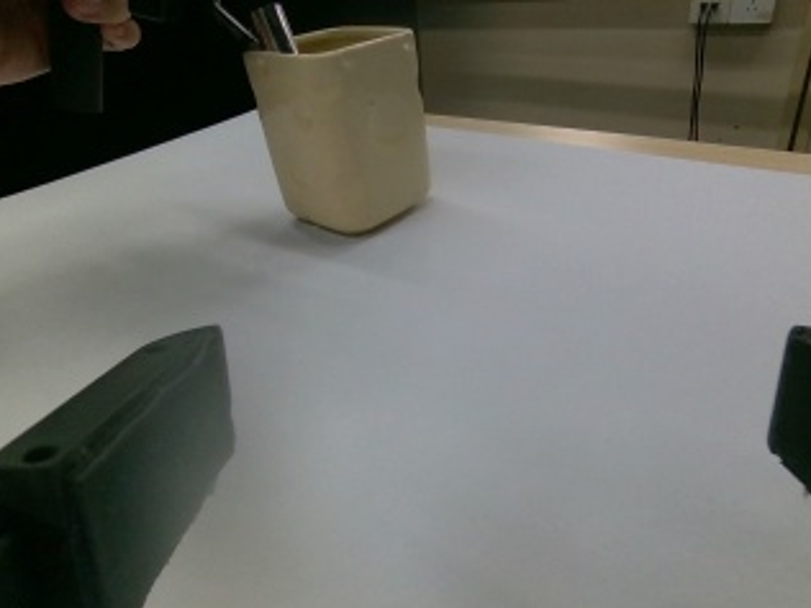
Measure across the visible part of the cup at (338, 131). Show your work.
Real span ≈ 9.6 cm
Endpoints: (271, 150), (422, 109)
Apparent span = sqrt((422 - 271)^2 + (150 - 109)^2) = 156 px
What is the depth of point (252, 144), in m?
0.547
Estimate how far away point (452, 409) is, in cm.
21.6
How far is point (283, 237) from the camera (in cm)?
36.1
